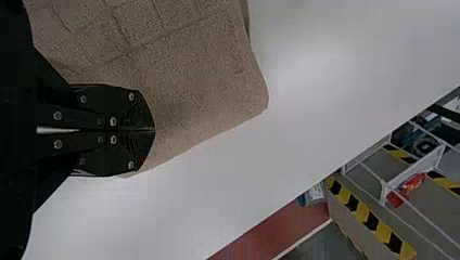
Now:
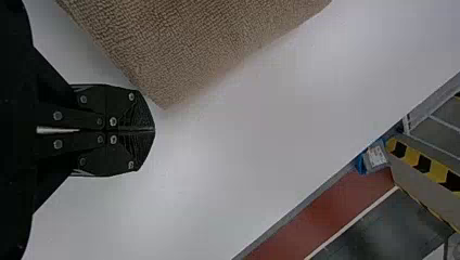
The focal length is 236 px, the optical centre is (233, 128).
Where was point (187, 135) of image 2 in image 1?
[135, 190]
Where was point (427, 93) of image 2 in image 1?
[337, 167]
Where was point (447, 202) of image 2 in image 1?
[366, 238]
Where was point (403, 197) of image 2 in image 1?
[335, 229]
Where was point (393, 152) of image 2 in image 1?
[330, 189]
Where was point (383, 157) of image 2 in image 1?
[321, 193]
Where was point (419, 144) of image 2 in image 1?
[351, 185]
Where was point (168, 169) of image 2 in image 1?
[114, 215]
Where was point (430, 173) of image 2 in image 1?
[356, 213]
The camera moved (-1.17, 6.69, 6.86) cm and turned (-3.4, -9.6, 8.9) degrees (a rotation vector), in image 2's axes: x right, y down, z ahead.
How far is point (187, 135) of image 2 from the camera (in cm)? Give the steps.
Match in image 1: (135, 190)
Lens distortion: small
Corrected for the turn = (135, 190) rotated by (3.4, 9.6, -8.9) degrees = (188, 183)
Disparity in y = 183 - 135 = 48 px
Pixels from centre = 183 - 128 = 55 px
Depth = (focal length · move down - pixels from centre · move ahead) / disparity = (236 · 6.69 - 55 · 6.86) / 48 = (1578.84 - 377.3) / 48 = 1201.54 / 48 = 25.0 cm
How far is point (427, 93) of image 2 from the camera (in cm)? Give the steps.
Match in image 1: (337, 167)
Lens distortion: small
Corrected for the turn = (337, 167) rotated by (3.4, 9.6, -8.9) degrees = (392, 135)
Disparity in y = 135 - 93 = 42 px
Pixels from centre = 135 - 128 = 7 px
Depth = (focal length · move down - pixels from centre · move ahead) / disparity = (236 · 6.69 - 7 · 6.86) / 42 = (1578.84 - 48.02) / 42 = 1530.82 / 42 = 36.4 cm
